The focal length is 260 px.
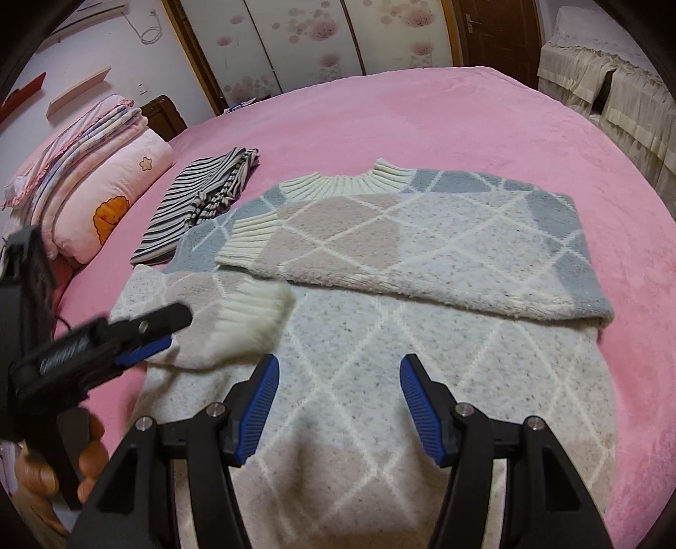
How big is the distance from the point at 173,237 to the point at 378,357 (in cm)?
38.2

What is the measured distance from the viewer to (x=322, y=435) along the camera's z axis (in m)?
0.151

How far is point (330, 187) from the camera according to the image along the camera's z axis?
0.314 m

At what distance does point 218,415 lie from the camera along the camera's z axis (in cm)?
7.2

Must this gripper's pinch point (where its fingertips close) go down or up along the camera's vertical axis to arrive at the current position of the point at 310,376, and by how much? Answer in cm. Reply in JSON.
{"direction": "down", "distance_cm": 2.5}

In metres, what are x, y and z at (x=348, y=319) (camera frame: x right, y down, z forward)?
(0.007, 0.022, 0.198)

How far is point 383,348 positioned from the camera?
17.7cm

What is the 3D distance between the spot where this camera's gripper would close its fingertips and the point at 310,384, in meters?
0.059

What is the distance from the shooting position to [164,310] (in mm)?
138

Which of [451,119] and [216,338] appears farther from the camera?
[451,119]

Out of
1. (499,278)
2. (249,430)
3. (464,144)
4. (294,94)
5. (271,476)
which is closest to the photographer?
(249,430)

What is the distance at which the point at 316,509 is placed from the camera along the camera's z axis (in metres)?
0.120

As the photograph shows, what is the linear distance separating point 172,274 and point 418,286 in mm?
307

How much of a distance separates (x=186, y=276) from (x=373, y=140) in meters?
0.367

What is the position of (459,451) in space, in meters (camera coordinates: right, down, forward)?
(0.035, 0.047, 0.059)

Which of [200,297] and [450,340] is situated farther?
[200,297]

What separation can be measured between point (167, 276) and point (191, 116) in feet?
7.146

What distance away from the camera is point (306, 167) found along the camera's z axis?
1.288 feet

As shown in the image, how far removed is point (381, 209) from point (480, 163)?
0.588 feet

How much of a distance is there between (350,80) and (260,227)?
1.185m

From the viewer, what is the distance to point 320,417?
15.9 centimetres

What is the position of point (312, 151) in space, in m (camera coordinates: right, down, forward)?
(-0.050, -0.261, 0.432)

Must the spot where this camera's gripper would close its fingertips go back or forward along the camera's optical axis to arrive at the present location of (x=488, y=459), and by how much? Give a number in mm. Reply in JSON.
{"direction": "back", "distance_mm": 77}

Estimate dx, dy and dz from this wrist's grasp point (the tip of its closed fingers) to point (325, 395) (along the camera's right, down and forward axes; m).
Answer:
(-0.011, 0.035, 0.039)

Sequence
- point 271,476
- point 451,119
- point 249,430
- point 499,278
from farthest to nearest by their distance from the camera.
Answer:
point 451,119 > point 499,278 > point 271,476 > point 249,430

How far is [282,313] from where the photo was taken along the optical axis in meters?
0.217

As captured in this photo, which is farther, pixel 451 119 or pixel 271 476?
pixel 451 119
